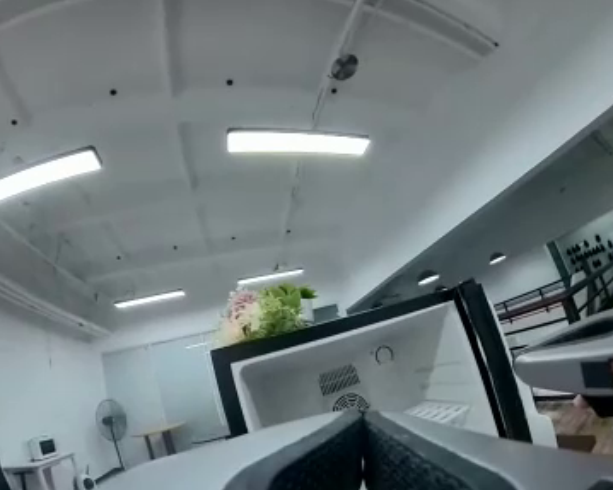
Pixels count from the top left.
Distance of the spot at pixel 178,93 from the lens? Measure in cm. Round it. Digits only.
222
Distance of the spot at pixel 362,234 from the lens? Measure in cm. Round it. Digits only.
463
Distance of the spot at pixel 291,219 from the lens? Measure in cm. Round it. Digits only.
465
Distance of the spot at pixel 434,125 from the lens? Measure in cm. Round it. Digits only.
284
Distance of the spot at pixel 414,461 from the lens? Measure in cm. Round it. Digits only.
6
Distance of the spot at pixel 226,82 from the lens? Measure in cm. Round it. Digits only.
227
